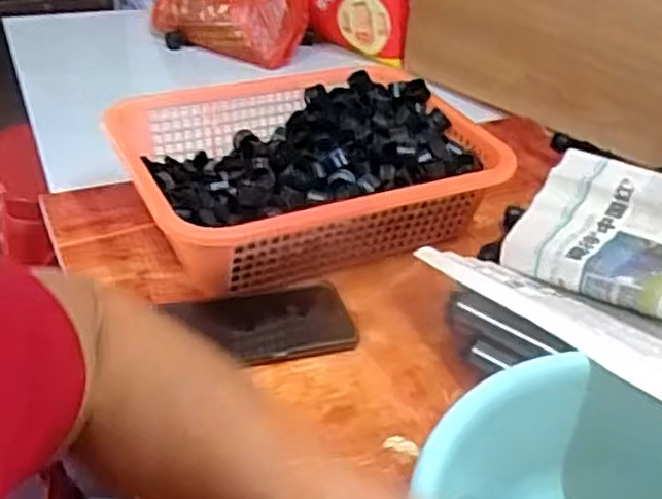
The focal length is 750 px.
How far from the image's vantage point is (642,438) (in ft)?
1.563

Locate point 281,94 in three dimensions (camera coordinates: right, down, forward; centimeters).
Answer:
(-5.2, -16.4, 79.0)

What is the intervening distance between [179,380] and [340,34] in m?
0.902

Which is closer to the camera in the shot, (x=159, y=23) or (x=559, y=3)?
(x=559, y=3)

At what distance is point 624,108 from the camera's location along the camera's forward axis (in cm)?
90.5

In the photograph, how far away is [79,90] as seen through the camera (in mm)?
1006

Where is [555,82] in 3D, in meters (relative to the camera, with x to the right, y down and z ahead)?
(0.290, -0.215, 0.962)

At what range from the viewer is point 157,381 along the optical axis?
31.0 centimetres

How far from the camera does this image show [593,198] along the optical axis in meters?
0.653

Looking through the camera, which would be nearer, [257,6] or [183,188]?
[183,188]

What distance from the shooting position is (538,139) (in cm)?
91.7

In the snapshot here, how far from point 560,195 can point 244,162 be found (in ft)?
0.990

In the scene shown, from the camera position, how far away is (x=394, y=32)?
1112 mm

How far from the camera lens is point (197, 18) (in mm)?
1067

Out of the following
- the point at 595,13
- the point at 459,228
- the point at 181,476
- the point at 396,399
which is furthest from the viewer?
the point at 595,13

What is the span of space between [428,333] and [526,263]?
0.123 metres

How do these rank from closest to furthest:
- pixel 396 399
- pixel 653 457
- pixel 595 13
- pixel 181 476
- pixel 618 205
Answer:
pixel 181 476 < pixel 653 457 < pixel 396 399 < pixel 618 205 < pixel 595 13

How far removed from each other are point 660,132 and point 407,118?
34.9 centimetres

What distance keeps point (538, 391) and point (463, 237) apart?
0.302 meters

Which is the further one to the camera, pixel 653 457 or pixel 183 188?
pixel 183 188

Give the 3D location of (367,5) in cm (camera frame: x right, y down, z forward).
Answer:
(5.2, -35.0, 107.3)

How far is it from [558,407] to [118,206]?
0.459 m

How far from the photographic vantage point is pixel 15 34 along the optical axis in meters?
1.085
